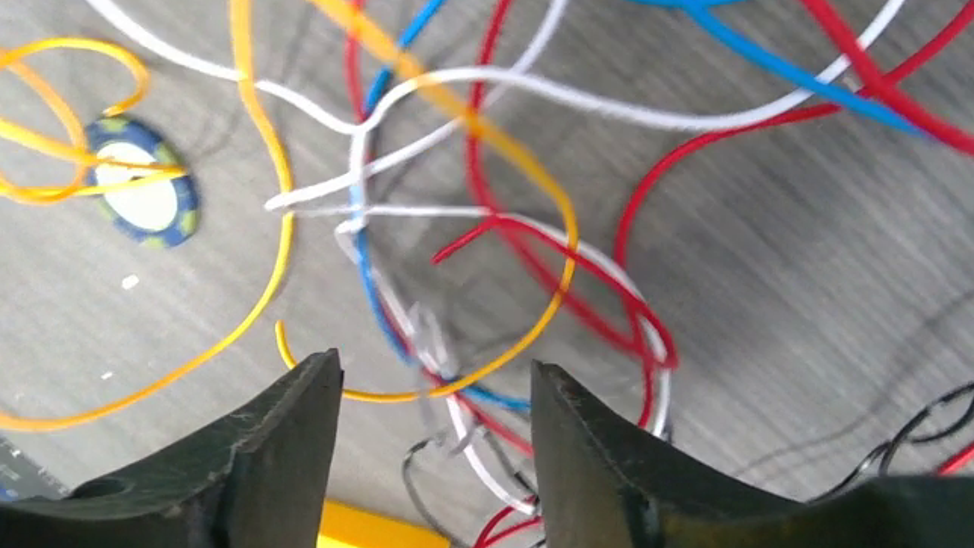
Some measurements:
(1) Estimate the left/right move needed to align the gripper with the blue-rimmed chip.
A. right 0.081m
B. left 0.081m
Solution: B.
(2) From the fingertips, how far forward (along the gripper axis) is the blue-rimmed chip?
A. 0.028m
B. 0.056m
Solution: B.
